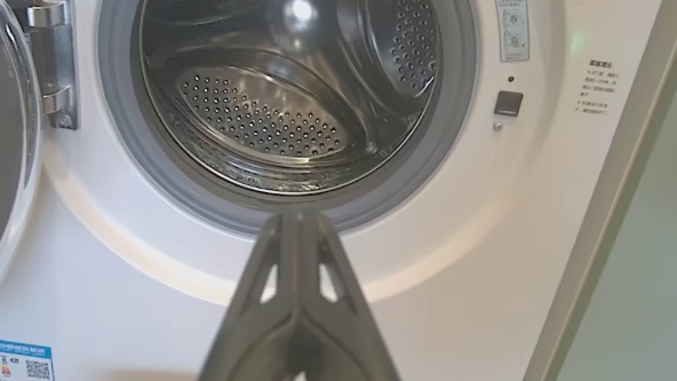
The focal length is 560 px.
> Work out how far the spot at <602, 49> is from the camera's viewpoint. Measure in millimetres. A rough figure will do. Spell it out.
four hundred sixty-nine millimetres
> Please report the distance between the lens and the spot at <647, 28>. Measure in millimetres. A rough figure will do. Spell it out.
four hundred sixty-two millimetres
> Report the depth value at the spot at <524, 196>. Measure in millimetres. A rough figure will do. Spell it out.
five hundred thirty-four millimetres
> Distance from the spot at <509, 232> to the spot at <140, 65> (millimetres)? A rough figure will do. Spell it out.
three hundred seventy-nine millimetres
> Between the spot at <602, 49> and the spot at <647, 28>, what's the distance (millimetres)? A rough figure will do. Spell it out.
thirty-nine millimetres
> Please give distance of the spot at <401, 21> from the spot at <524, 196>. Measure in millimetres. A rough figure will do. Spell it out.
one hundred ninety-eight millimetres
> please estimate depth for the spot at <169, 262>
Measure in millimetres. A rough figure will do. Spell it out.
five hundred eighty-four millimetres
> the depth at the spot at <401, 21> (millimetres)? A rough figure will do. Spell it out.
four hundred ninety-three millimetres
